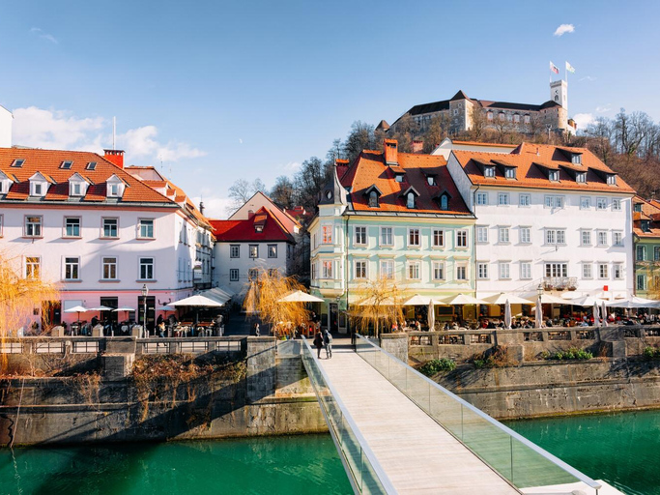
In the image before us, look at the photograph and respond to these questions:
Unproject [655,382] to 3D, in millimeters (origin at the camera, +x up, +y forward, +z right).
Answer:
(-7119, 24549, 17200)

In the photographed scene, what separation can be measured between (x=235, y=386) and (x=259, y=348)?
1899 mm

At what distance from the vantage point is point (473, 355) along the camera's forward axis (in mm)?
23041

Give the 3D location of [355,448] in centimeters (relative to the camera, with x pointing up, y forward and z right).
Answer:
(-420, 990, 53)

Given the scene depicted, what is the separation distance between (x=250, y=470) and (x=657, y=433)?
18.3 metres

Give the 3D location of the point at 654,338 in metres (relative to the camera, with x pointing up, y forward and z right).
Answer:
(-4.97, 25.32, 17.69)

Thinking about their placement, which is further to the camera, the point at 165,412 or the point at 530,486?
the point at 165,412

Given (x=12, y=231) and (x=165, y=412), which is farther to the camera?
(x=12, y=231)

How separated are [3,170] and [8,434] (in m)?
17.7

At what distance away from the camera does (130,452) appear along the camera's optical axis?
19.2 m

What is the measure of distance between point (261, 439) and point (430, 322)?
10396mm

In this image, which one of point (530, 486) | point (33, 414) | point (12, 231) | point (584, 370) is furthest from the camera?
point (12, 231)

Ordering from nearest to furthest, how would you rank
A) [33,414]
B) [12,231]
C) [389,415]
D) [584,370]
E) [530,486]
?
1. [530,486]
2. [389,415]
3. [33,414]
4. [584,370]
5. [12,231]

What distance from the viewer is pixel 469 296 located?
2843 centimetres

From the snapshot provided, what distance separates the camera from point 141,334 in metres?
21.8

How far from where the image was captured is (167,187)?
37409 mm

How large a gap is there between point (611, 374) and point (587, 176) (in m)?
16.5

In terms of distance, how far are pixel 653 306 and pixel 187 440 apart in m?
26.5

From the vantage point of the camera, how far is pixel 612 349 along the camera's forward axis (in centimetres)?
2450

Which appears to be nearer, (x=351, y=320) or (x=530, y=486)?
(x=530, y=486)

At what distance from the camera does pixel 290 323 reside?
2423 centimetres

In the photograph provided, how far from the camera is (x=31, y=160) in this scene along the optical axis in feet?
102

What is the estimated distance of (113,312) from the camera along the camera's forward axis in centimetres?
2917
